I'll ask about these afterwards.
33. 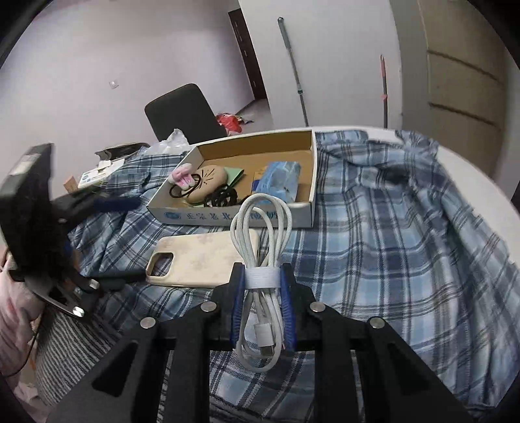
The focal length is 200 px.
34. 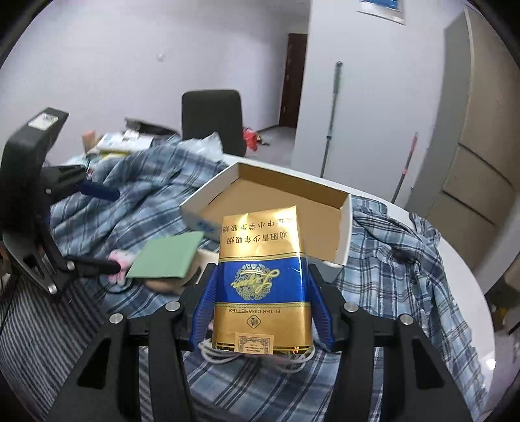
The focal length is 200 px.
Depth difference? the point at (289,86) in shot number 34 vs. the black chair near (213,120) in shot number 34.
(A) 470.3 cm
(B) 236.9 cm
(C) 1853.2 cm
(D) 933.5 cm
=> B
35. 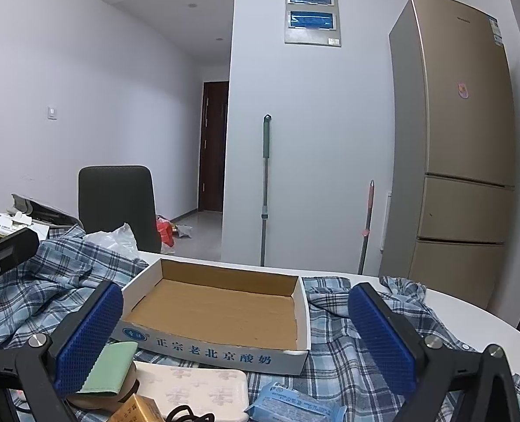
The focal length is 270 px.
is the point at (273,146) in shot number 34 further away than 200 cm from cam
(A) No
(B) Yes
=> B
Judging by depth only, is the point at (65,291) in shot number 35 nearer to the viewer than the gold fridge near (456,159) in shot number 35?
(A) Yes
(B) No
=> A
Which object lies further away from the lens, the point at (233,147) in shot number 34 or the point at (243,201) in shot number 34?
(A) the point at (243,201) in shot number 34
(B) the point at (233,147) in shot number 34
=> B
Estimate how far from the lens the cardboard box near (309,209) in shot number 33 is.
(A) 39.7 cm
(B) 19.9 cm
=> B
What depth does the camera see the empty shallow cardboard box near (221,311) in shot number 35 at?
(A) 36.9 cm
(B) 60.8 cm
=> A
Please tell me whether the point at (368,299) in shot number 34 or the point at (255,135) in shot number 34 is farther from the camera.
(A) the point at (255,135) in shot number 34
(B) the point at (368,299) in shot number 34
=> A
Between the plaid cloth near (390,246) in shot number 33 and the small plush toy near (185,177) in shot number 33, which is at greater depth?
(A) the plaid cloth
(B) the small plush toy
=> B
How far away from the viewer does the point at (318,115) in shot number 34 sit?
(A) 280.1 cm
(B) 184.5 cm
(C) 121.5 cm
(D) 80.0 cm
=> C
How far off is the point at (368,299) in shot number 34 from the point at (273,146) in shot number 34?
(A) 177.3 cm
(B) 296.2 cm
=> B
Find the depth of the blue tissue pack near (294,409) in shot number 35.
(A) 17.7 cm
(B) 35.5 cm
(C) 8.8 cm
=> A
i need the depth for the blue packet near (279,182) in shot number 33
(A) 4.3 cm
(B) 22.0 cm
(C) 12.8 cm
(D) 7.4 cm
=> B
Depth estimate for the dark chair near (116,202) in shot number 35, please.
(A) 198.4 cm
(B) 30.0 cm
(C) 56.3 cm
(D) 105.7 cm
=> D
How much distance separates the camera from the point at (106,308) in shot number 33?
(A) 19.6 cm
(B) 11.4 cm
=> A
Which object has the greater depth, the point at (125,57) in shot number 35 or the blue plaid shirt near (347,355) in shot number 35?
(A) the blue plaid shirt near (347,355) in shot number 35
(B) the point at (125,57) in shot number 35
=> B
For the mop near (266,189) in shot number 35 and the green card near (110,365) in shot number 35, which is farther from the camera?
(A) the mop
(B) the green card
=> A
